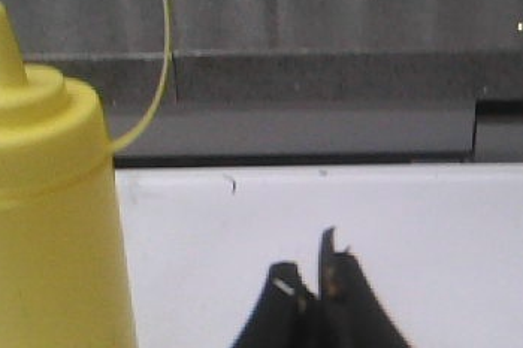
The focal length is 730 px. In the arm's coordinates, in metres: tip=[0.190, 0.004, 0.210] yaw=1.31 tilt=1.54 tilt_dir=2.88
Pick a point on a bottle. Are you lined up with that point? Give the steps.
Bottle: pixel (23, 144)
Where the gripper would land if lowered straight down: below the picture
Error right in the picture ≈ -0.103 m
Error up in the picture ≈ 0.139 m
Picture right, in the arm's axes = (cos(yaw), sin(yaw)) = (cos(1.31), sin(1.31)) = (0.258, 0.966)
Picture up, in the arm's axes = (-sin(yaw), cos(yaw)) = (-0.966, 0.258)
Move = error right * picture right + error up * picture up = -0.103 * (0.258, 0.966) + 0.139 * (-0.966, 0.258) = (-0.161, -0.064) m
New position = tip + move = (0.190, 0.004) + (-0.161, -0.064) = (0.029, -0.060) m
Length of the move = sqrt((-0.161)^2 + (-0.064)^2) = 0.173 m
Lined up (within 0.02 m)? 0.173 >= 0.02, so no
